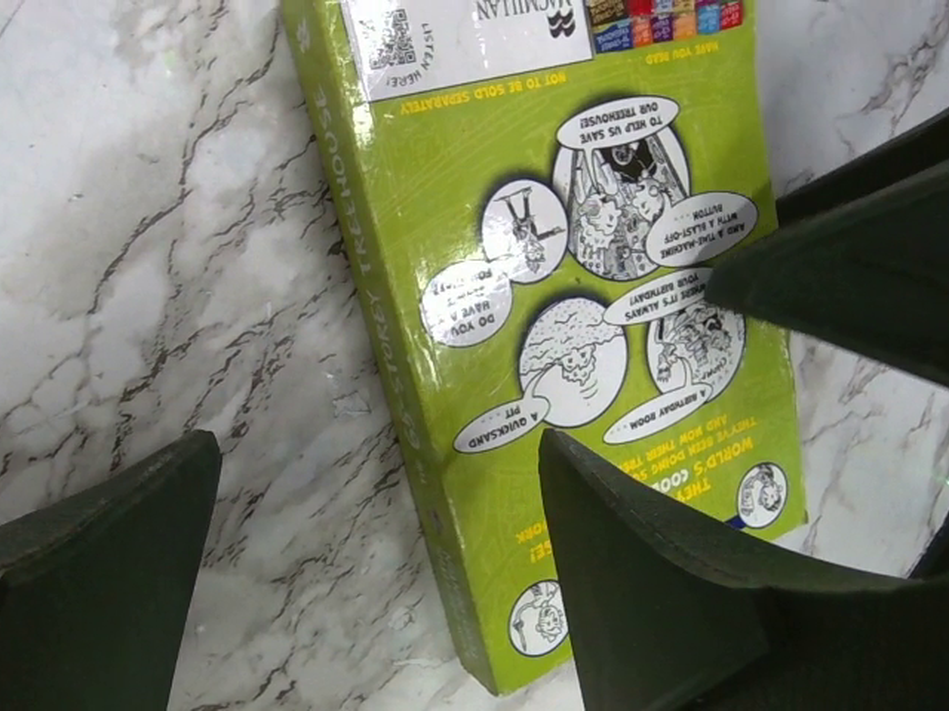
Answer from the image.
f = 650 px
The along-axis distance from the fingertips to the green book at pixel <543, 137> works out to 3 inches.
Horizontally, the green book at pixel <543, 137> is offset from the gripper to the right.
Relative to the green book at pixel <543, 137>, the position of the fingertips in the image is lower.
